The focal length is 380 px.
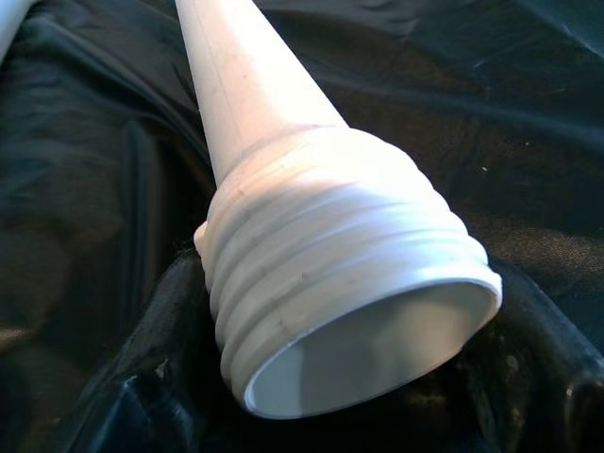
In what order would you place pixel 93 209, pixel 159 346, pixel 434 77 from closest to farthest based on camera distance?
pixel 159 346 < pixel 93 209 < pixel 434 77

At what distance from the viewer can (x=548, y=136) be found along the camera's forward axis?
114mm

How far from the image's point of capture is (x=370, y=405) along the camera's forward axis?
0.079 metres

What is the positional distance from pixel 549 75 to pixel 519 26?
5.5 centimetres

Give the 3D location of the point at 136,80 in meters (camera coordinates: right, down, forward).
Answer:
(-0.076, -0.065, 0.172)

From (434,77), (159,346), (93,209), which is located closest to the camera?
(159,346)

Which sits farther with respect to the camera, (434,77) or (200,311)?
(434,77)

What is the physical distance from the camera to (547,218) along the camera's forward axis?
0.095m

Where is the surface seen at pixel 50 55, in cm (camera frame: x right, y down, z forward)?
(-13.0, -8.7, 19.5)

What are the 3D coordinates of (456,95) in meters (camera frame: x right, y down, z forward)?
(0.057, -0.047, 0.140)

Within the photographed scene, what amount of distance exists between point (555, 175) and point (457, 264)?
6.8 centimetres

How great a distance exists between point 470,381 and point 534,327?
0.019 metres

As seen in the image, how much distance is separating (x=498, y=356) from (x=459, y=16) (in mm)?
193

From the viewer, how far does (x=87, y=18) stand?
219mm

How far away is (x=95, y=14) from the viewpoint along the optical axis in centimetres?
22.1

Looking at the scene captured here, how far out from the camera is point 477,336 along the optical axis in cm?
7.0

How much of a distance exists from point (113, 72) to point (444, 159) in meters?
0.155

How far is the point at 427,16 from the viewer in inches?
7.89

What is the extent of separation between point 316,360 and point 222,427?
0.87 inches

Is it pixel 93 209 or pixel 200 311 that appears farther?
pixel 93 209

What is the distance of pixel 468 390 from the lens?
75 mm

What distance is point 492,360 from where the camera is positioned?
2.66 inches

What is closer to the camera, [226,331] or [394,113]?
[226,331]
